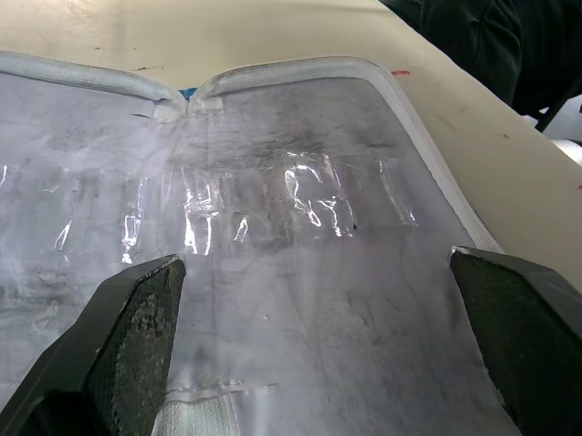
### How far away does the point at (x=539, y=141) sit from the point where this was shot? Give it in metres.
Roughly 0.153 m

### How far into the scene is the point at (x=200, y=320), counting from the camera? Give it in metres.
Roughly 0.093 m

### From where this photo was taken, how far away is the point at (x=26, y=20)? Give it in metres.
Roughly 0.256 m

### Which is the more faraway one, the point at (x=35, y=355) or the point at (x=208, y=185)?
The point at (x=208, y=185)

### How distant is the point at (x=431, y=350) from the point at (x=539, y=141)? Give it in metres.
Roughly 0.108 m

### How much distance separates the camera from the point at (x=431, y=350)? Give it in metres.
Roughly 0.089 m

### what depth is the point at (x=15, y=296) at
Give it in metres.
Roughly 0.092 m

